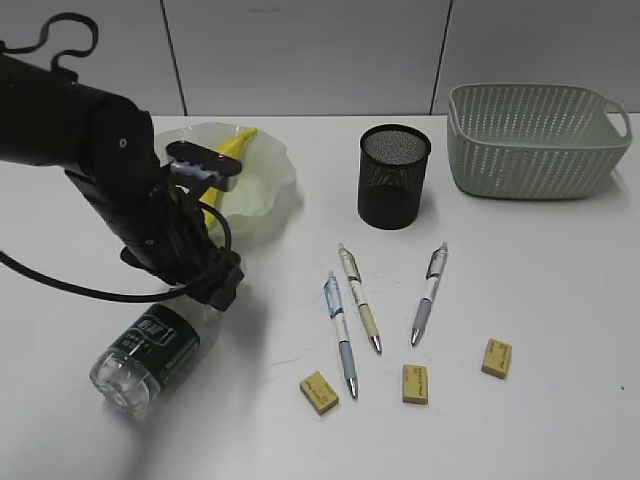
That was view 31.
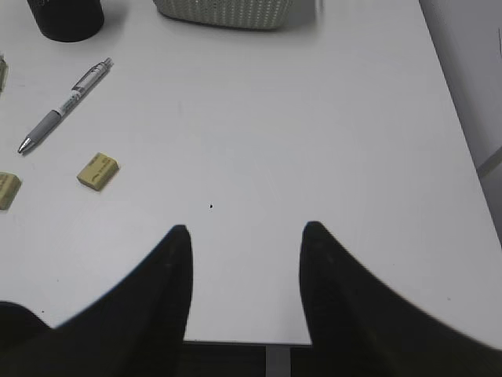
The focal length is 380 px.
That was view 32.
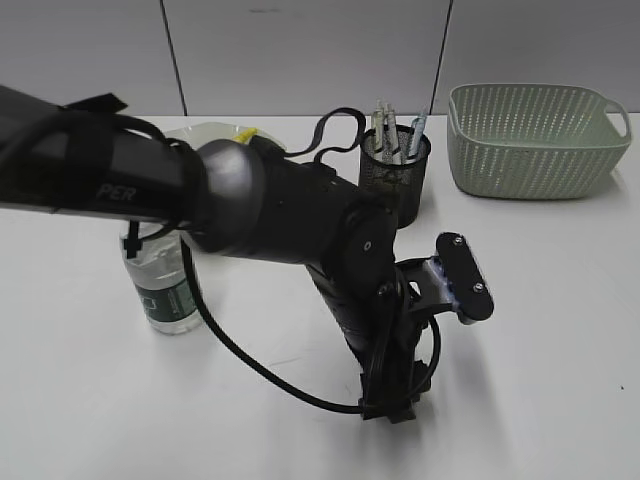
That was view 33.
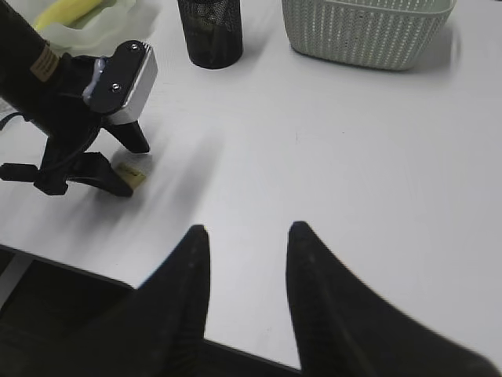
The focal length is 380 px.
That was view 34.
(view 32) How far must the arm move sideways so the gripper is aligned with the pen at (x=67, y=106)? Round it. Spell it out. Eighteen centimetres left
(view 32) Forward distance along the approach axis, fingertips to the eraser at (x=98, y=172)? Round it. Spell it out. Twenty-two centimetres
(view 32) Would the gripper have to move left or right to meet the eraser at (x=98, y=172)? Left
